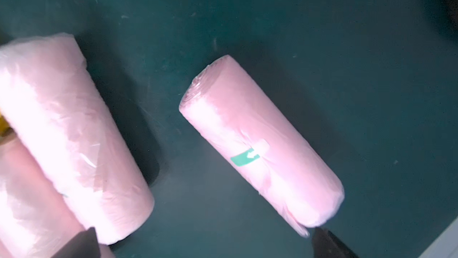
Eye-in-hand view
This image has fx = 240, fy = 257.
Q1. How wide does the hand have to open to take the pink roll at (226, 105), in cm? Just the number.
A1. 4.9

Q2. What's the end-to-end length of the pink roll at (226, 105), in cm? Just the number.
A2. 13.8

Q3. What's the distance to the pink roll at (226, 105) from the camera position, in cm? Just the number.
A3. 15.9

